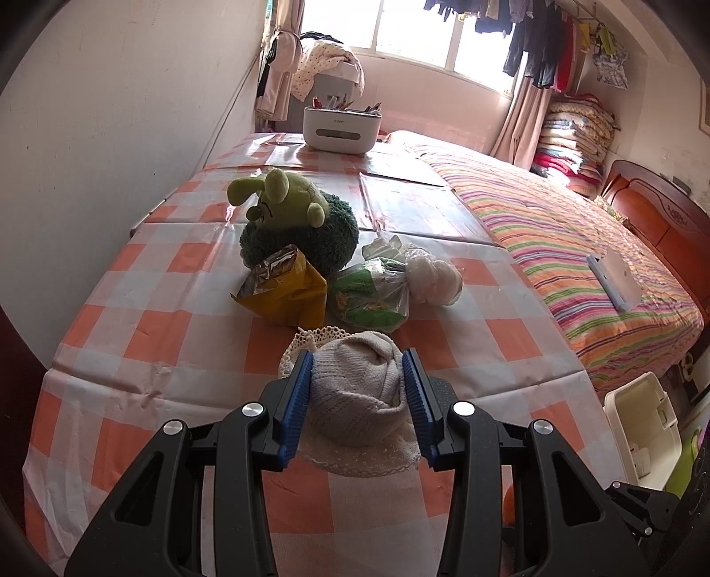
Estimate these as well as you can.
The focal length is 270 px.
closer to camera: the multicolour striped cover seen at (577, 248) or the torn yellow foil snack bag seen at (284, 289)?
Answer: The torn yellow foil snack bag is closer to the camera.
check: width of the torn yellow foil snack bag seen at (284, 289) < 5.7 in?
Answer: yes
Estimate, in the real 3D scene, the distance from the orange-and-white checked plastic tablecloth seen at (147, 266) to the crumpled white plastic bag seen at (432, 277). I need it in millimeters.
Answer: approx 299 mm
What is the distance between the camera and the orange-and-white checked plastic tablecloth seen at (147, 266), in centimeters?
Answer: It's about 24.2 cm away.
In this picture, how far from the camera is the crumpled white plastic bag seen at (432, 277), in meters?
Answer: Roughly 0.209 m from the viewpoint.
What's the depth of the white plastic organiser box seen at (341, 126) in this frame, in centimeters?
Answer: About 59.8 cm.
